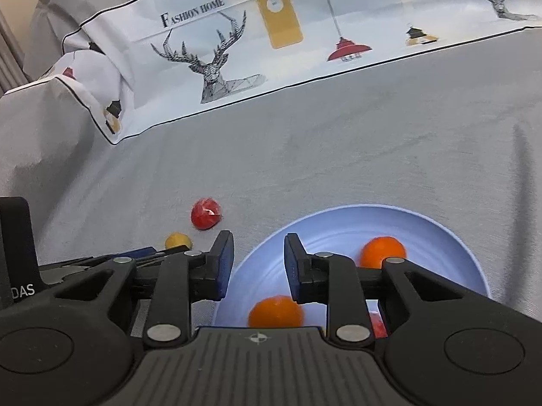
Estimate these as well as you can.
Any idea how wide the red fruit at (206, 213) is, in mm? 33 millimeters.
Tell which is farther away: the red fruit at (206, 213) or the plate at (447, 241). The red fruit.
